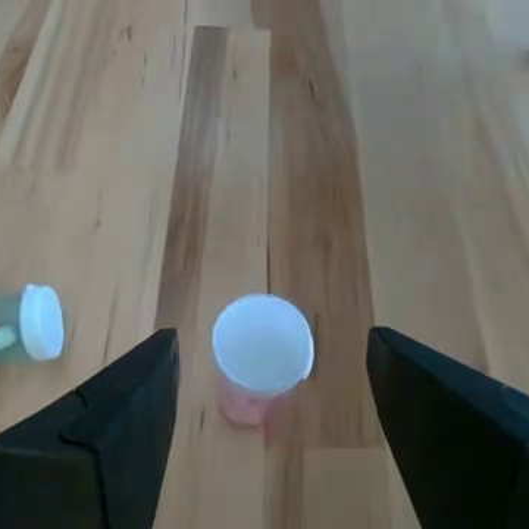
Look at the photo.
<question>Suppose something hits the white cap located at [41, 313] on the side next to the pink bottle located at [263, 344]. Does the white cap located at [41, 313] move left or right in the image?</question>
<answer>left</answer>
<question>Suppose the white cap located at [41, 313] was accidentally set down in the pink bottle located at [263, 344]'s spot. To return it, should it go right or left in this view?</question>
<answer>left</answer>
